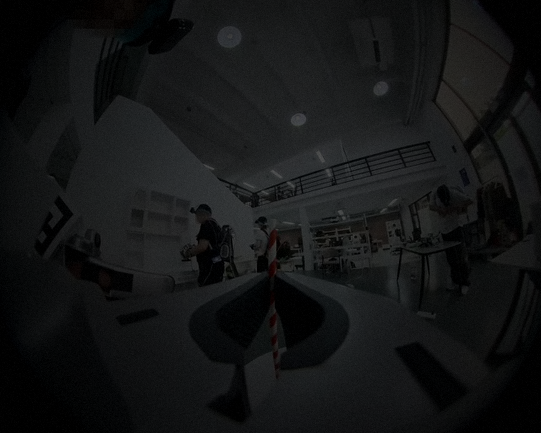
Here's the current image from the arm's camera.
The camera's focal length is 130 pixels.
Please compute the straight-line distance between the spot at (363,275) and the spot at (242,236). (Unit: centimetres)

331

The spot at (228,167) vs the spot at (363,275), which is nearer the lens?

spot at (363,275)

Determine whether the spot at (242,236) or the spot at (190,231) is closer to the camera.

spot at (190,231)

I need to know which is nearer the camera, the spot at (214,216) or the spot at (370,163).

spot at (214,216)

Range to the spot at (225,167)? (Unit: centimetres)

777

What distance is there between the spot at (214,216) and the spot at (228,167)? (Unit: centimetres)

642

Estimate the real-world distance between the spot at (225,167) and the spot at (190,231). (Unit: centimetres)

690

